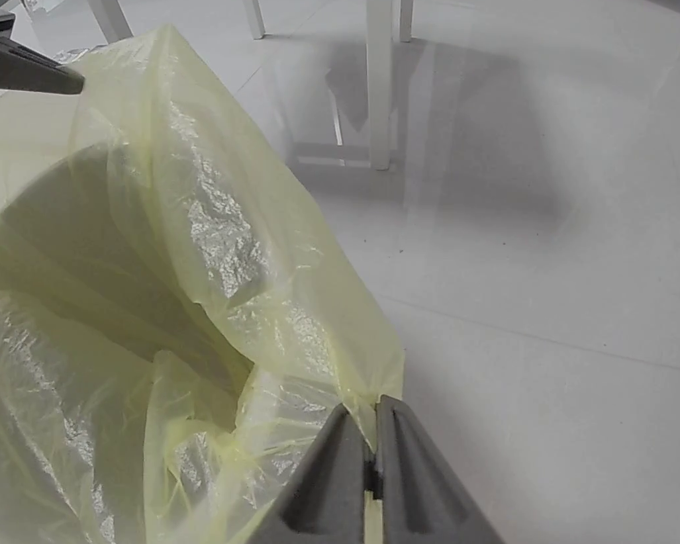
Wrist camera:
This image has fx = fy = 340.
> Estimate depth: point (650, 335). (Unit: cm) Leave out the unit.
31
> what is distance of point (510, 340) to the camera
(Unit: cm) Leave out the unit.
34
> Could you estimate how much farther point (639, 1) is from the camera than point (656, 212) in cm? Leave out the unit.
34
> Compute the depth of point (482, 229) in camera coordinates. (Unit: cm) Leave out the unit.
40
